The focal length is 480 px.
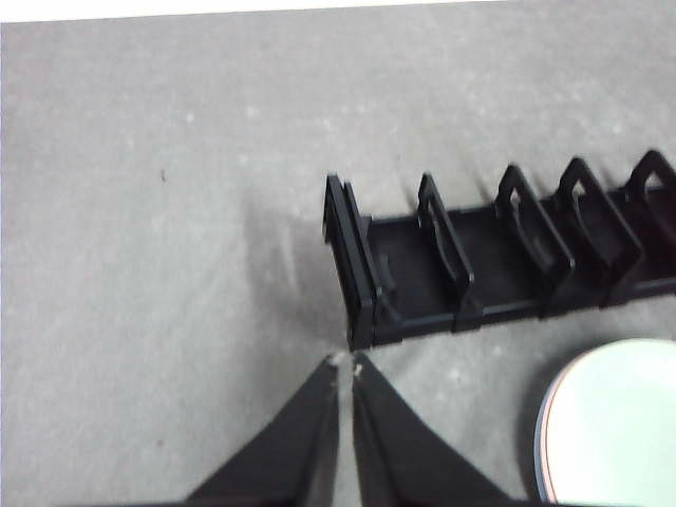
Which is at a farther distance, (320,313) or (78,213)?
(78,213)

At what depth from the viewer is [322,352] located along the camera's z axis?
371 millimetres

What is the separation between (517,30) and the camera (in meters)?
0.652

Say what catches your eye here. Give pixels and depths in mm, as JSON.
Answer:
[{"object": "rack", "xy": [495, 254], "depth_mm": 423}]

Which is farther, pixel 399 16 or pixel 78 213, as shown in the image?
pixel 399 16

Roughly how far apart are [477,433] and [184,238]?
11.27 inches

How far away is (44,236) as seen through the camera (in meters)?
0.411

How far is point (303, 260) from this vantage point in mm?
417

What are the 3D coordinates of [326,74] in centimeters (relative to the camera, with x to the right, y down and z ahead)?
(-2.3, -21.3, 56.8)

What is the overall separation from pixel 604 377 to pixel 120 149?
1.547 feet

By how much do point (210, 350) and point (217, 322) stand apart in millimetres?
23

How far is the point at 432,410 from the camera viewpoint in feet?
1.154

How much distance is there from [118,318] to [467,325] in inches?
10.73

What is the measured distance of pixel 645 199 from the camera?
442 mm

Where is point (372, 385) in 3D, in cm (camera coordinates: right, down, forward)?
(0.6, 2.8, 10.2)

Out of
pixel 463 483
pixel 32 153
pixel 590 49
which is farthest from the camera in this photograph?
pixel 590 49

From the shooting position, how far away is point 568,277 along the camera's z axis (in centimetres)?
34.6

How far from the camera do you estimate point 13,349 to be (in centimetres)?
35.3
